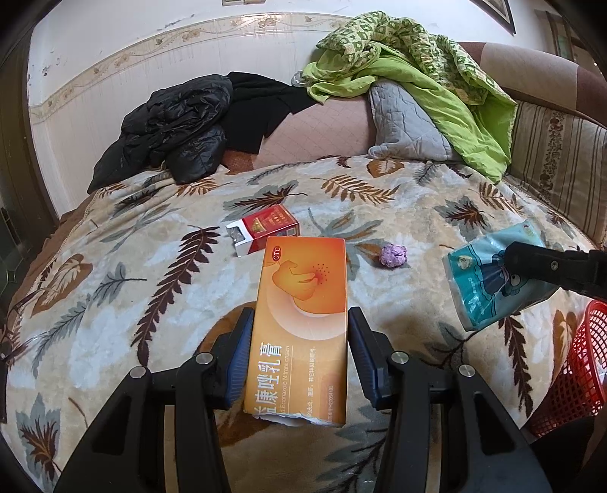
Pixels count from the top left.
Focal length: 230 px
Input: How wide should I open the fingers to get around the orange medicine box seen at 298,358?
A. 1.4 cm
B. 2.5 cm
C. 4.4 cm
Output: C
Input: Along the viewing direction, how far away is the green quilt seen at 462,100?
A. 106.9 cm
B. 75.0 cm
C. 152.3 cm
D. 52.6 cm
Output: D
Input: I want to know how far the grey pillow seen at 408,134 is from the green quilt seen at 462,100.
A. 20.1 cm
B. 12.6 cm
C. 32.1 cm
D. 7.9 cm
Output: C
